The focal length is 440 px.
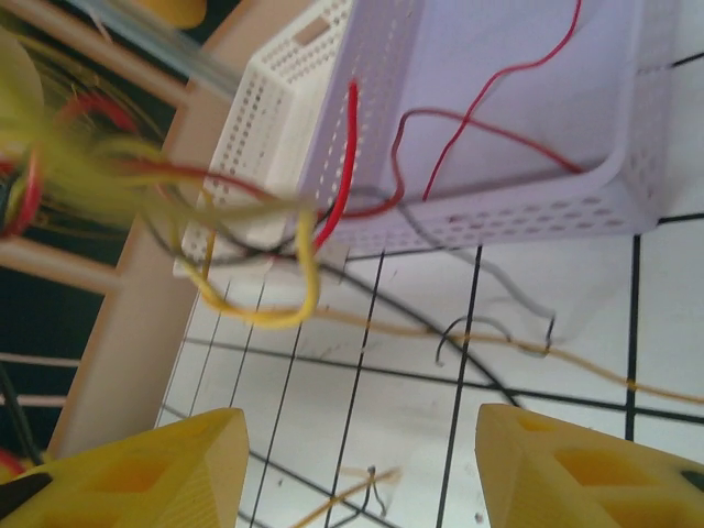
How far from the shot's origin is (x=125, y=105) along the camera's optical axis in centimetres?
71.4

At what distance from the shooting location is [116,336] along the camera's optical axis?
0.673 metres

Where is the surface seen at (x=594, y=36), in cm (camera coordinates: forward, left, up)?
(29.5, -16.7, 15.9)

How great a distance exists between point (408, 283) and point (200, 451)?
11.42 inches

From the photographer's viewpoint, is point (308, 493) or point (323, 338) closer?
point (308, 493)

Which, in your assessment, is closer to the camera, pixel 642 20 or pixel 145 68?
pixel 642 20

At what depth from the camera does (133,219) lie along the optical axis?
0.706m

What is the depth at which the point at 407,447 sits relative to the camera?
29.9 cm

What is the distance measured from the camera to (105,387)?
2.153ft

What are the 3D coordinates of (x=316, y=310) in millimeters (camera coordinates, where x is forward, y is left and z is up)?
(431, 35, -42)

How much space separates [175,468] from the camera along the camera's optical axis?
0.218 ft

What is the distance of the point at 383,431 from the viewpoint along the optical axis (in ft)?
1.050

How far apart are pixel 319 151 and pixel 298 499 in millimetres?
297

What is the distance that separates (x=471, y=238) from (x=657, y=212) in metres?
0.106

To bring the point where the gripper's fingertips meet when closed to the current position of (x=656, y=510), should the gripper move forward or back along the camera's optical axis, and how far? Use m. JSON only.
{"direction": "back", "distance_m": 0.035}

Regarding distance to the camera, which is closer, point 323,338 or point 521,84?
point 521,84

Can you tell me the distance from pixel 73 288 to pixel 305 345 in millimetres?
432

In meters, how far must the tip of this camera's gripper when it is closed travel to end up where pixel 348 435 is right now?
0.269

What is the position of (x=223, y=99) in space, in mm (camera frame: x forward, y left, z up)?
(829, 245, 324)

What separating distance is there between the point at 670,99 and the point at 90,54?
782 mm

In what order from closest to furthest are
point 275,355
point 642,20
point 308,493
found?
1. point 642,20
2. point 308,493
3. point 275,355

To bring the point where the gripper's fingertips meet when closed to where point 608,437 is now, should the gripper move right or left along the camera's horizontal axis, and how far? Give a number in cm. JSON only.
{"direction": "right", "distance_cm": 4.1}

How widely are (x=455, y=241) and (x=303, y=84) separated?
0.434 meters

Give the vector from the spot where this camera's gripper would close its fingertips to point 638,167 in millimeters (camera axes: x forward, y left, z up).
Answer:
(103, -128, 80)

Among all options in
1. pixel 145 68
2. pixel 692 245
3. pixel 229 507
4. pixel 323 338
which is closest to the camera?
pixel 229 507

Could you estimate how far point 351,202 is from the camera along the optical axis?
1.312 ft

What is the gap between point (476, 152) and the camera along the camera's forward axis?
0.342 m
